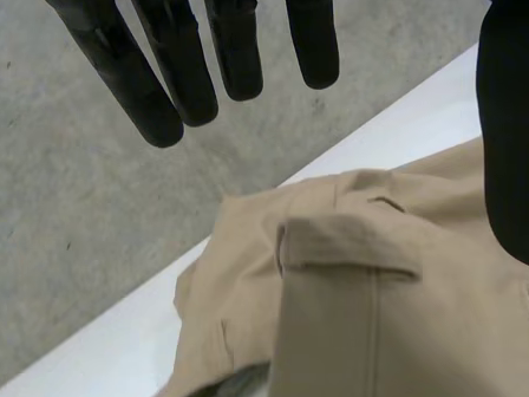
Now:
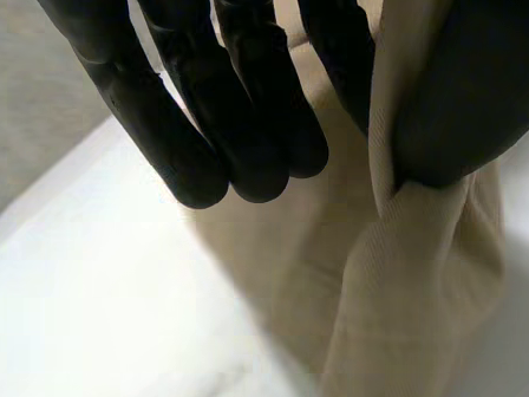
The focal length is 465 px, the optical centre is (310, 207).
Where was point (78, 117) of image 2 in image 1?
[1, 361]
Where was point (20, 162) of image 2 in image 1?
out of view
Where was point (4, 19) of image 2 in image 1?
out of view
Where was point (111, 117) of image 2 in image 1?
[41, 361]
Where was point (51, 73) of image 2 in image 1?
out of view
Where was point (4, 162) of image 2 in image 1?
out of view
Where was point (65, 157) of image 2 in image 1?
out of view
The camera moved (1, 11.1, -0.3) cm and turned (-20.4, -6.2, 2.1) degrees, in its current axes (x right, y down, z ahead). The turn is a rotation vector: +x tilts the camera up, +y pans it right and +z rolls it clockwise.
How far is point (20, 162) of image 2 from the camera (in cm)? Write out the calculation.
Same point in image 1: out of view, so can't triangulate
Depth ≈ 63.1 cm
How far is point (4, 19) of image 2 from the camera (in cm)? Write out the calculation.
Same point in image 1: out of view, so can't triangulate
Depth ≈ 56.4 cm
